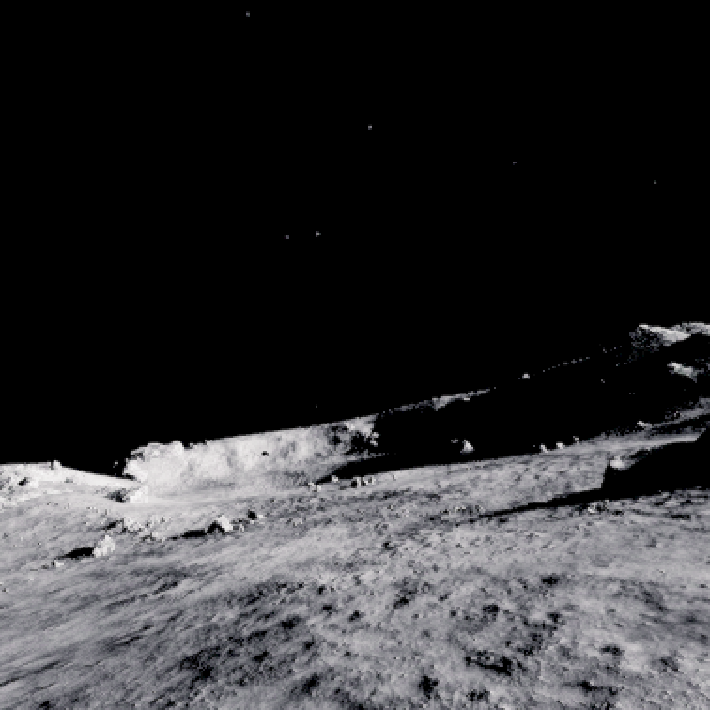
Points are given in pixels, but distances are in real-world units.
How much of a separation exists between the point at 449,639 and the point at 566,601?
8.85 ft

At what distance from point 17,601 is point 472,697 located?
92.1 ft

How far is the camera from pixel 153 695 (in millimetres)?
9922

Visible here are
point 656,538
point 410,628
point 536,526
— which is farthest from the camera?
point 536,526

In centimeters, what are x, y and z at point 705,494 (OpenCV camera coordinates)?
(1247, 524, 2408)

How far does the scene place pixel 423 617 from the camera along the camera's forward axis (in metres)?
12.6

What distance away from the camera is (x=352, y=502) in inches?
2230

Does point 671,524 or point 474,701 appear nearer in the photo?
point 474,701

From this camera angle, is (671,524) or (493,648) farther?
(671,524)

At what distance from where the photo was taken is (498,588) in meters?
14.1

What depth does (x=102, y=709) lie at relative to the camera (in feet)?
31.5

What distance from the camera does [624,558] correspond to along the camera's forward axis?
15.2 meters

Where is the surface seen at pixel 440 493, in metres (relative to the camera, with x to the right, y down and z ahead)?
(6.28, 11.18, 49.01)

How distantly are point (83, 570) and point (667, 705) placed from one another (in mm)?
41047

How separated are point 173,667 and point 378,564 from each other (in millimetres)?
10176

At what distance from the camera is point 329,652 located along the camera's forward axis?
11.0 meters

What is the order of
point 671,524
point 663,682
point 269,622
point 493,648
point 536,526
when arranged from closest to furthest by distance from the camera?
point 663,682
point 493,648
point 269,622
point 671,524
point 536,526

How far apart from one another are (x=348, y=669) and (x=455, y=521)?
76.8 feet

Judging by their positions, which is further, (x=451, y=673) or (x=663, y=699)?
(x=451, y=673)

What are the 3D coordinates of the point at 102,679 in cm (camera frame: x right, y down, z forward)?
(-517, 664, 1150)

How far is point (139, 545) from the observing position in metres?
50.5

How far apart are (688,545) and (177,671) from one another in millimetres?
12080

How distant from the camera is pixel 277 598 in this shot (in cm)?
1746
